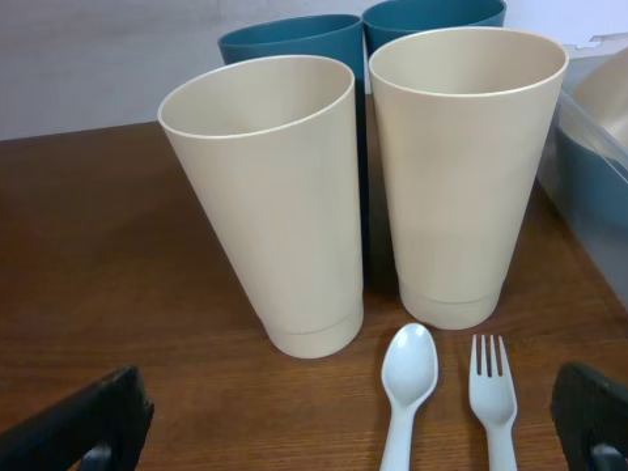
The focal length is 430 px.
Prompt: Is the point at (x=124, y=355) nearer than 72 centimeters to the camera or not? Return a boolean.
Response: True

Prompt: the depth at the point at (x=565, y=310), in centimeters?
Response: Around 27.0 centimeters.

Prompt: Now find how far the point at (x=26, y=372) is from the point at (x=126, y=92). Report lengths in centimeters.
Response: Around 42.5 centimeters.

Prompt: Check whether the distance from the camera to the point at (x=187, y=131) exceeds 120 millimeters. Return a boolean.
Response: True

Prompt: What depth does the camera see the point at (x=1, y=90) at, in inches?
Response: Around 24.6 inches.

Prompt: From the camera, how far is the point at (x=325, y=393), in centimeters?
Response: Around 25.8 centimeters.

